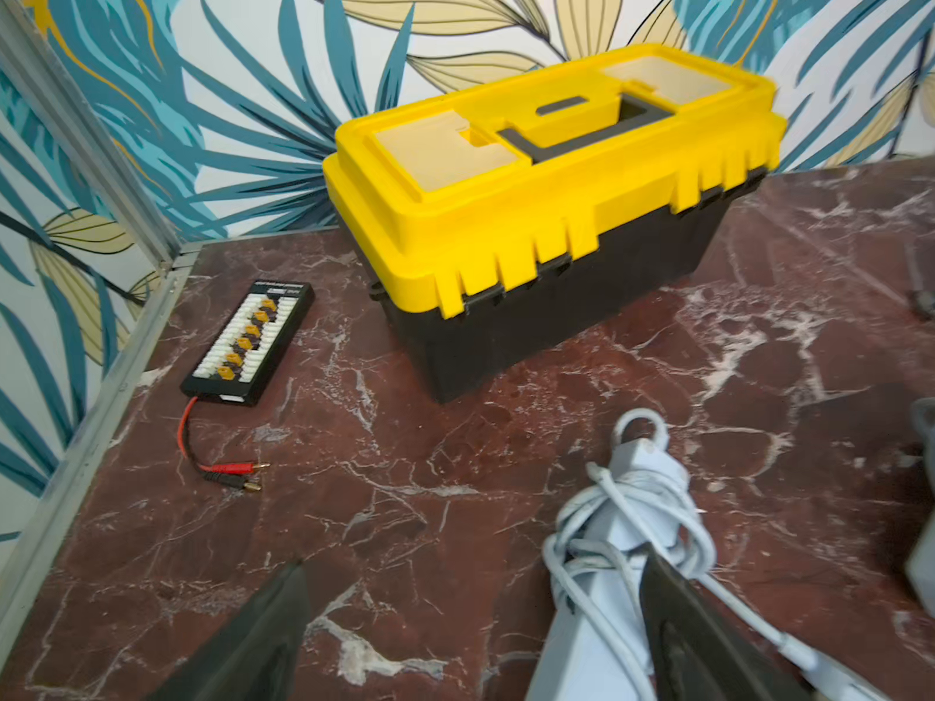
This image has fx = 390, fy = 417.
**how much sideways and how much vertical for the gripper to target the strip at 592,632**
right 6.3 centimetres, down 13.2 centimetres

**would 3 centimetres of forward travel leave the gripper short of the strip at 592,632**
yes

